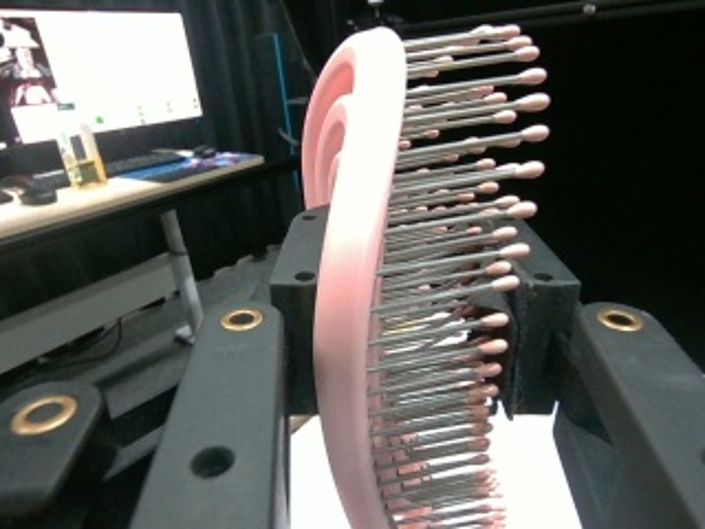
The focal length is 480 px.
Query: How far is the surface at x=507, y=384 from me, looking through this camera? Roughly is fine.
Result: Roughly 9 cm
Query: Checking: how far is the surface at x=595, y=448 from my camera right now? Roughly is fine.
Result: Roughly 8 cm
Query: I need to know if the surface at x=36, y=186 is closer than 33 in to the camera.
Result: No
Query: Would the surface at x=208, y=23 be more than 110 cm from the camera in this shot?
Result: Yes
